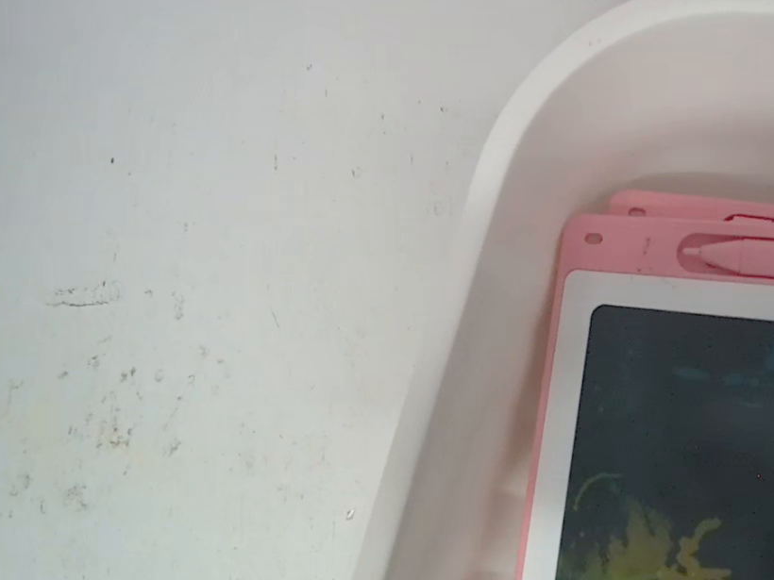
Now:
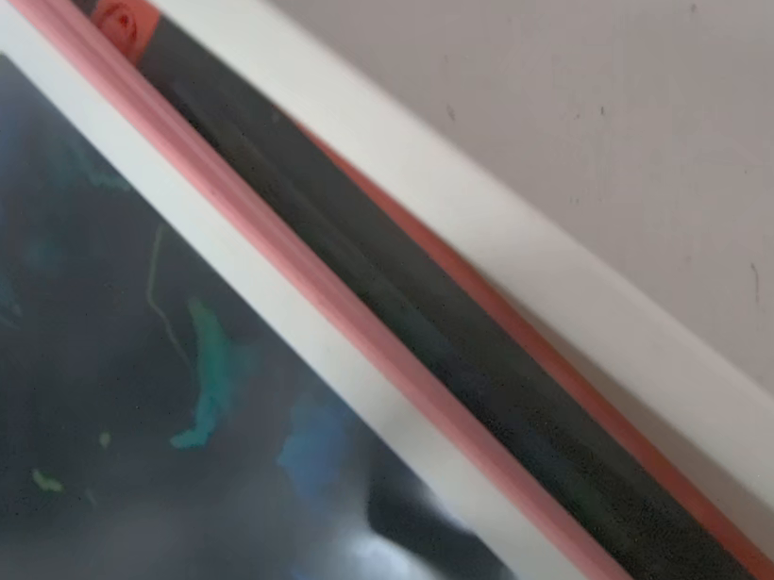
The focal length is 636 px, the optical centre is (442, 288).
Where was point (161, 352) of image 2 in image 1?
moved
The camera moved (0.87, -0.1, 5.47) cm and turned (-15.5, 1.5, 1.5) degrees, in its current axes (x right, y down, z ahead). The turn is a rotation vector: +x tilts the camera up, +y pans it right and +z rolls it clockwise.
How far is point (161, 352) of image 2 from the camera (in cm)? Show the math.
In image 1: it moved, so can't triangulate
Depth by eye ≈ 13.1 cm
